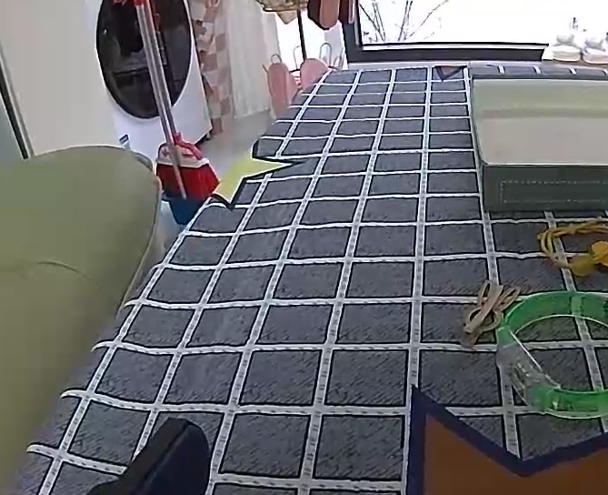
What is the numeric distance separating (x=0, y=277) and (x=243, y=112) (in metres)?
1.711

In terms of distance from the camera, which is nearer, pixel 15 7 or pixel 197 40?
pixel 15 7

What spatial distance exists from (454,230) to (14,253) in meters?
0.520

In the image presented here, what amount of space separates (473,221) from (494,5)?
2.036 m

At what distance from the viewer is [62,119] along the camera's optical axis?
104.4 cm

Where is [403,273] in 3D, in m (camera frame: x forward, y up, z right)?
(0.325, -0.015, 0.058)

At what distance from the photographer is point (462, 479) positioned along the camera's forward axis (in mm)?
204

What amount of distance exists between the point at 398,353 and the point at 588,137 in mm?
297

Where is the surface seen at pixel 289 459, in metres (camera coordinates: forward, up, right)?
(0.230, -0.090, -0.009)

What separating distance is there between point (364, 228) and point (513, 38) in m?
2.055

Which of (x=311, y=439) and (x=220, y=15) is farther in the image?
(x=220, y=15)

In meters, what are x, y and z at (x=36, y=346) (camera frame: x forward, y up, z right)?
(0.481, -0.087, -0.256)

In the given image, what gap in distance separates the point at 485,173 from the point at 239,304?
176 mm

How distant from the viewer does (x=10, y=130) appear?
34.91 inches

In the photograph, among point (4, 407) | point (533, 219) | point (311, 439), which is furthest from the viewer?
point (4, 407)

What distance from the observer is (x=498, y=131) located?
465 millimetres

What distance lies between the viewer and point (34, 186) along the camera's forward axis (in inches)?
28.37

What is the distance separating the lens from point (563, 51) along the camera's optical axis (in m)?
1.807

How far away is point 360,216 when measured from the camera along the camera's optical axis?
1.272 ft

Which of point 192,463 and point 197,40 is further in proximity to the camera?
point 197,40

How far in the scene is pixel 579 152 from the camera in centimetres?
41.1

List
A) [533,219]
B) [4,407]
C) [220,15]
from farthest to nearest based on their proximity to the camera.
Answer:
[220,15]
[4,407]
[533,219]

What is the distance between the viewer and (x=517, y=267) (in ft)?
1.010
